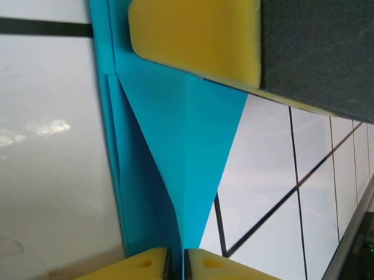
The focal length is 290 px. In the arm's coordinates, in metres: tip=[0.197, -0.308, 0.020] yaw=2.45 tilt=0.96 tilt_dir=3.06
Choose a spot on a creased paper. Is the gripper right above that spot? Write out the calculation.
Creased paper: pixel (183, 140)
Going straight down, the gripper lands at: (174, 260)
Gap right in the image ≈ 0.012 m
Gap up in the image ≈ 0.040 m
Image right, in the arm's axes = (cos(yaw), sin(yaw)) = (cos(2.45), sin(2.45)) = (-0.770, 0.638)
Image up, in the arm's axes = (-sin(yaw), cos(yaw)) = (-0.638, -0.770)
Move = gap right × image right + gap up × image up = 0.012 × (-0.770, 0.638) + 0.040 × (-0.638, -0.770) = (-0.035, -0.023) m
Goal = tip + move = (0.197, -0.308) + (-0.035, -0.023) = (0.162, -0.331) m
Distance to move = √((-0.035)² + (-0.023)²) = 0.042 m
Lined up (within 0.02 m)? 0.042 ≥ 0.02, so no
